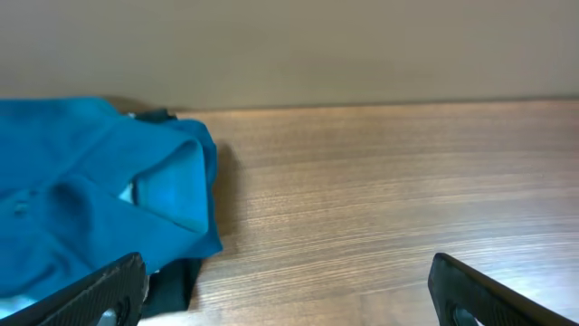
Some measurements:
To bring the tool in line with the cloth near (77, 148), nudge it left.
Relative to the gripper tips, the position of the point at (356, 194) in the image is higher.
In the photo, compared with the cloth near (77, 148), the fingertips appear lower.
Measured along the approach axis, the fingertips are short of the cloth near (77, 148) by 215 mm.
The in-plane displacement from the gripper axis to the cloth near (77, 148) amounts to 227 mm to the left and 50 mm down.
